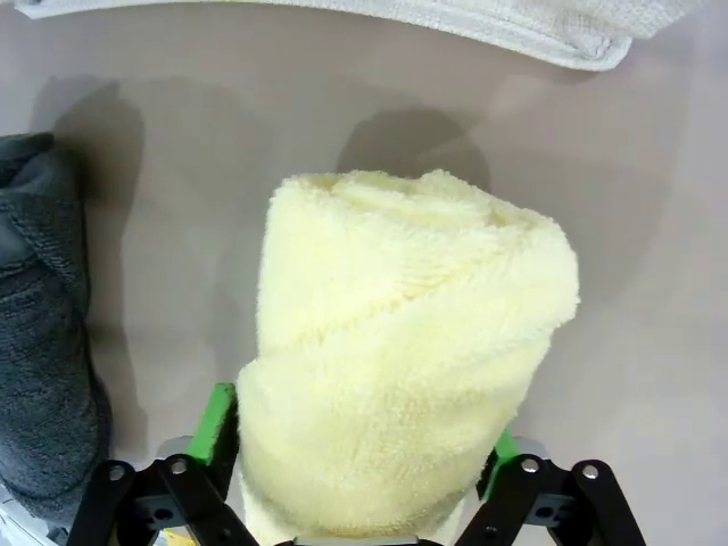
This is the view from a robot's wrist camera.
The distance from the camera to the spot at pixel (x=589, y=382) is 0.150 meters.
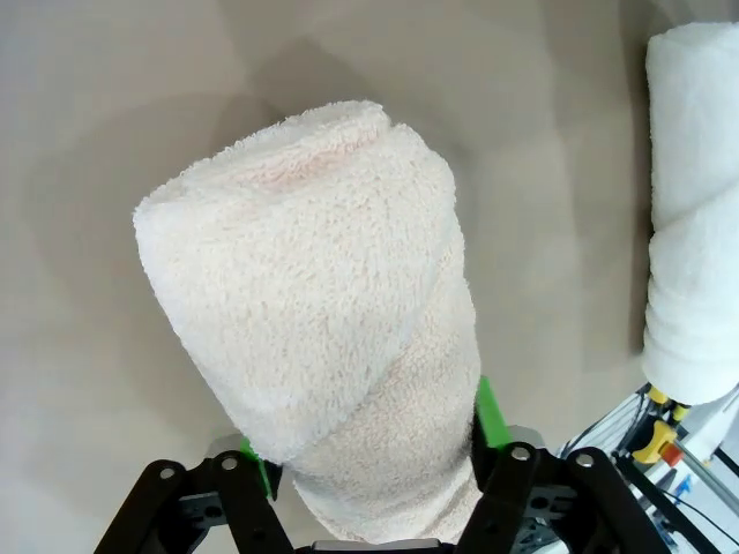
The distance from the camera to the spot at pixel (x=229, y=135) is 0.119 meters.
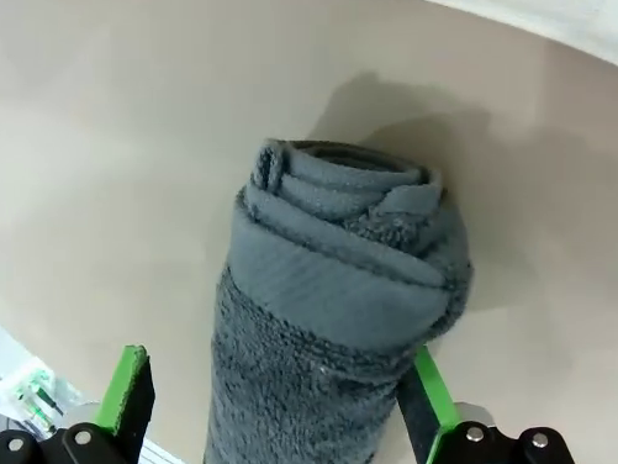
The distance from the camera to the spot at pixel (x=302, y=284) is 0.108 meters.
